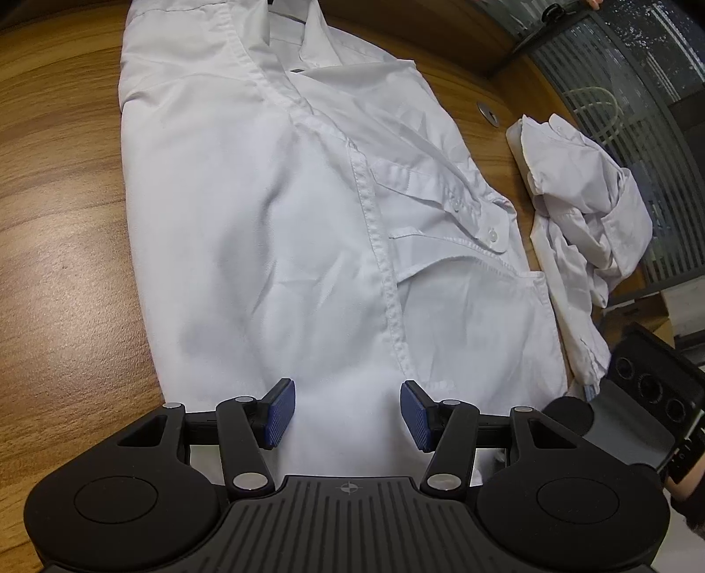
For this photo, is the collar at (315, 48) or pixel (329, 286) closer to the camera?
That would be pixel (329, 286).

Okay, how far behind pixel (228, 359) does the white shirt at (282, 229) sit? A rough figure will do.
Roughly 3 centimeters.

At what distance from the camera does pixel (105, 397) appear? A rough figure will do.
I'd estimate 12 centimeters.

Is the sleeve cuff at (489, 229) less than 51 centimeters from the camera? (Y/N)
Y.

